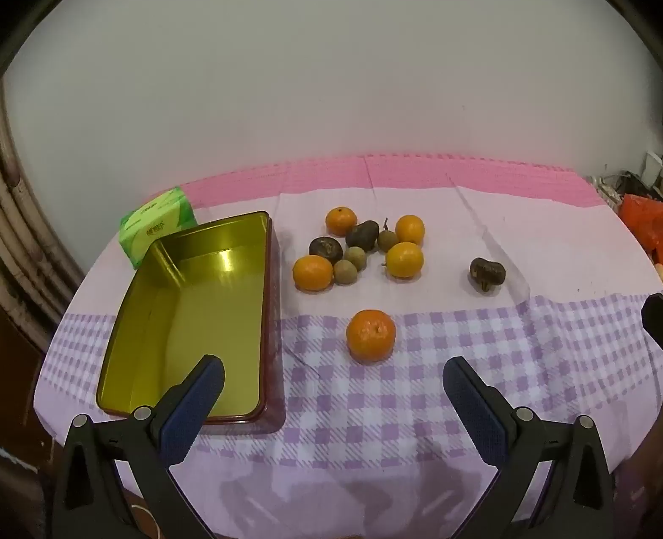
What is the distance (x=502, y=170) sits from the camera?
43.9cm

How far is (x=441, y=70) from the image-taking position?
36.1 cm

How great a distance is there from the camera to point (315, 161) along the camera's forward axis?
50.5 centimetres

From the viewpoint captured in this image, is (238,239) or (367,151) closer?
(238,239)

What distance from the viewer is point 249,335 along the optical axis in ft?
0.769

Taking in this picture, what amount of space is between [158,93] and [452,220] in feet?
2.067

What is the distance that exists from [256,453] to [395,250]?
0.732 ft

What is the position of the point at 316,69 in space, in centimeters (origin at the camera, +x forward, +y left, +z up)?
(38.1, 2.9, 37.5)

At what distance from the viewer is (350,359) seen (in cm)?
20.6

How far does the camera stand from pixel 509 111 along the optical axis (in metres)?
0.392

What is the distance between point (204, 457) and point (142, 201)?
2.262 feet

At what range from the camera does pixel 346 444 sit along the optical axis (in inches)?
6.14

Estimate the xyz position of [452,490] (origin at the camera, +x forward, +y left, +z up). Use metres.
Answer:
(0.118, -0.086, -0.154)

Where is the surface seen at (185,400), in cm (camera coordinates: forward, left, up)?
(6.7, 4.8, -4.2)

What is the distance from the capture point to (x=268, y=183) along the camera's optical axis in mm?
458

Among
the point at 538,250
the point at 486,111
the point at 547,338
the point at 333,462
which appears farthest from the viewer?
the point at 486,111

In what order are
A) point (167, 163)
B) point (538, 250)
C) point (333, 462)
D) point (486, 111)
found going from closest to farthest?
point (333, 462)
point (538, 250)
point (486, 111)
point (167, 163)

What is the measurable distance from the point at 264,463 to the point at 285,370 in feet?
0.270

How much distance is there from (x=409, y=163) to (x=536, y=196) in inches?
10.52

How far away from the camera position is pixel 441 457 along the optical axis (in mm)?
138

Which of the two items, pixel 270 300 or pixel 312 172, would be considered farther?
pixel 312 172

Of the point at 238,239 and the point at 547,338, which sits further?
the point at 238,239

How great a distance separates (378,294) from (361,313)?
0.056 metres
